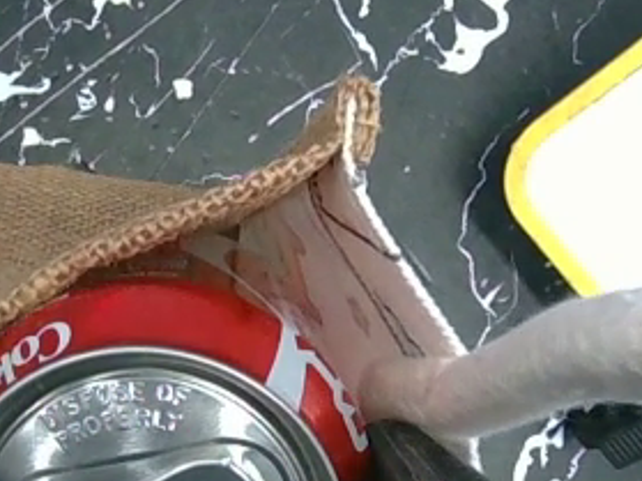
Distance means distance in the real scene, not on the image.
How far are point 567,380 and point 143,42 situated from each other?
20.8 centimetres

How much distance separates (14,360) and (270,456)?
1.42 inches

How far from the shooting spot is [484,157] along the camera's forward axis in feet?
0.996

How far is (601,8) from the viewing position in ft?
1.038

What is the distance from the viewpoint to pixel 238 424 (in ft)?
0.374

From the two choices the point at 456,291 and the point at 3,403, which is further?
the point at 456,291

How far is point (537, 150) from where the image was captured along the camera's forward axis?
269 millimetres

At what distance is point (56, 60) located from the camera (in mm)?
276

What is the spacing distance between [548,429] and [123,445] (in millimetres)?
217

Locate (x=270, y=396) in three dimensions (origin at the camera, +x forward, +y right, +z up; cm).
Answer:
(11.4, -0.7, -2.0)

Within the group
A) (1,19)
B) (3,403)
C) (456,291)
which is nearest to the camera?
(3,403)

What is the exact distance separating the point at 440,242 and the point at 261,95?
74 mm

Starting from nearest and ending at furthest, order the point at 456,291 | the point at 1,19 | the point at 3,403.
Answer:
the point at 3,403
the point at 1,19
the point at 456,291

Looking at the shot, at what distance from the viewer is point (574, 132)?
26.5 centimetres

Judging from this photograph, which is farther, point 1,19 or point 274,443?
point 1,19

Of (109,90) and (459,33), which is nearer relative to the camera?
(109,90)

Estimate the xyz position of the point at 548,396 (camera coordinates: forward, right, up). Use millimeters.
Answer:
(113, 27, -19)

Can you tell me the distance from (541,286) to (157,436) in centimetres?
21.3

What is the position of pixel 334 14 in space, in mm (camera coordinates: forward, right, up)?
(297, 3, 70)

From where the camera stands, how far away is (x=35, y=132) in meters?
0.273

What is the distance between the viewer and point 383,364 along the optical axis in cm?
14.8

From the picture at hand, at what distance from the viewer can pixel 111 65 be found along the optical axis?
280 millimetres

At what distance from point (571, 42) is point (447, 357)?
20.5 cm
